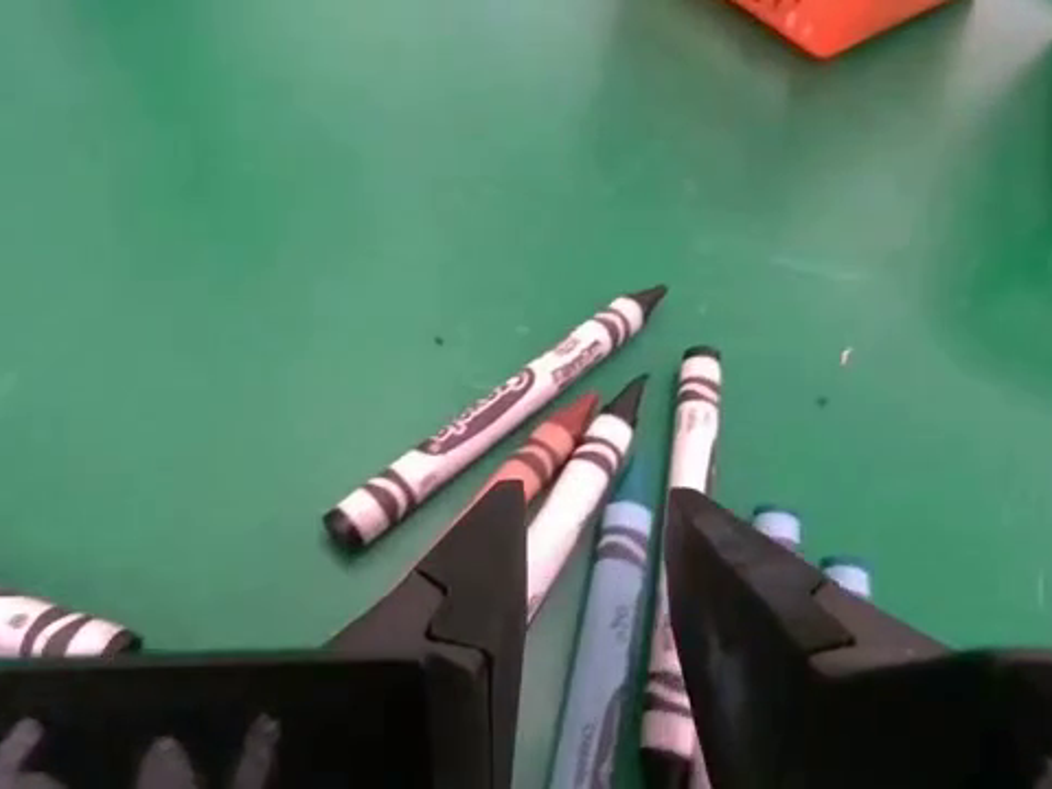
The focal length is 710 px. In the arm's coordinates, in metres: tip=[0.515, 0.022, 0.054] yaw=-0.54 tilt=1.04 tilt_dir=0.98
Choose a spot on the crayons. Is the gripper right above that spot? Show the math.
Crayons: pixel (577, 474)
Spot straight below the gripper: (580, 578)
Gap right in the picture ≈ 0.000 m
Gap up in the picture ≈ 0.020 m
Picture right, in the arm's axes = (cos(yaw), sin(yaw)) = (cos(-0.54), sin(-0.54)) = (0.858, -0.514)
Picture up, in the arm's axes = (-sin(yaw), cos(yaw)) = (0.514, 0.858)
Move = gap right × picture right + gap up × picture up = 0.000 × (0.858, -0.514) + 0.020 × (0.514, 0.858) = (0.010, 0.017) m
Target = tip + move = (0.515, 0.022) + (0.010, 0.017) = (0.525, 0.039) m
Length of the move = √(0.010² + 0.017²) = 0.01972 m
Lined up (within 0.02 m)? 0.01972 < 0.02, so yes
